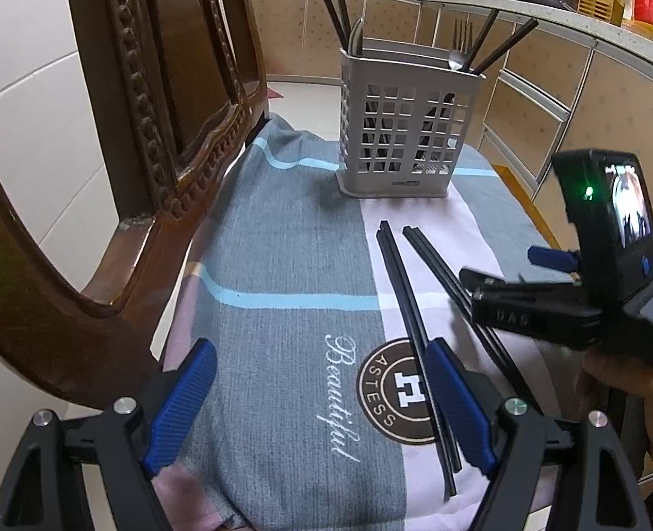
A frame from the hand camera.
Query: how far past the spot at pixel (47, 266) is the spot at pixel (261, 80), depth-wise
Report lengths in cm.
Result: 27.2cm
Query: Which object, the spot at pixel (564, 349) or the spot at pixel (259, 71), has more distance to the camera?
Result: The spot at pixel (259, 71)
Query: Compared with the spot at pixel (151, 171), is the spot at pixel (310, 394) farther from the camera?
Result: Yes
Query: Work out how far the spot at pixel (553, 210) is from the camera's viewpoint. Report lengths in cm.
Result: 69.4cm
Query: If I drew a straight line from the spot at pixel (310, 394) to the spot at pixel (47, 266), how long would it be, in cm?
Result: 16.9cm
